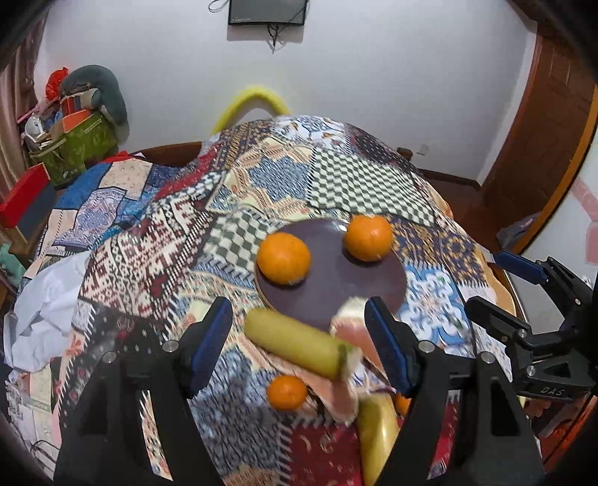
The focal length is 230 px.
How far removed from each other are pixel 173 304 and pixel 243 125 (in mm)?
571

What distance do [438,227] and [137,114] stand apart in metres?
1.655

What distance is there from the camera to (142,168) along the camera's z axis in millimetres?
681

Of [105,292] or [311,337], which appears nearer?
[311,337]

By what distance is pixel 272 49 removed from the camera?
92.4 centimetres

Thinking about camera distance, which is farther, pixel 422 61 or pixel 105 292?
pixel 422 61

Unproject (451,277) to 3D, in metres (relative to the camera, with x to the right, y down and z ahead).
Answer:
(0.237, 0.057, 0.300)

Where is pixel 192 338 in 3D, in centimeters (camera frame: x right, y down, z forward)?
(-4.2, 3.8, 7.7)

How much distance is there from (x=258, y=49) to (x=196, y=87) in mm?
415

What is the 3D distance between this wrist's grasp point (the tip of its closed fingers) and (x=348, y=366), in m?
0.082

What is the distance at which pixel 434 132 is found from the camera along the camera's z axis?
4.556 feet

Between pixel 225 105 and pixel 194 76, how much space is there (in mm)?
281

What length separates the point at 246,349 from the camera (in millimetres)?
209

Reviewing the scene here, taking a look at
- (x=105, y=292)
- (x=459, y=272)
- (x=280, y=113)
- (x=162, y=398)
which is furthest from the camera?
(x=280, y=113)

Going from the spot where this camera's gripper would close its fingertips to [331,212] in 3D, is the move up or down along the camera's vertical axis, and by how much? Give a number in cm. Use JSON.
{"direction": "up", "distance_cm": 8.4}

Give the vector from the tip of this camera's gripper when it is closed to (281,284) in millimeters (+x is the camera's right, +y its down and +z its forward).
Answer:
(-21, 15, 133)

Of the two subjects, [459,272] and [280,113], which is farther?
[280,113]

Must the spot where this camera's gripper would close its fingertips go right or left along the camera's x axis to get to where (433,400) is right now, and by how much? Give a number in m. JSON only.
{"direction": "right", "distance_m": 0.039}

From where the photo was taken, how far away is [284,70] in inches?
40.69

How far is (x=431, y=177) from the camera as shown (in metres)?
1.703

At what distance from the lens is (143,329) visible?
0.656ft

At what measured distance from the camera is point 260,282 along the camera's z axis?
25.7 cm

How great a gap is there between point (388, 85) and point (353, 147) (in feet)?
3.409

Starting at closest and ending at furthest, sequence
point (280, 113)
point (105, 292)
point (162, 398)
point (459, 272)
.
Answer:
1. point (162, 398)
2. point (105, 292)
3. point (459, 272)
4. point (280, 113)

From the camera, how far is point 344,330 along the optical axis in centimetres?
20.0

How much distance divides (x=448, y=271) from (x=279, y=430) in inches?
12.68

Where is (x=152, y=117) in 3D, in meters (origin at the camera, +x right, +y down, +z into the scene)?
(-0.931, -0.783, 1.075)
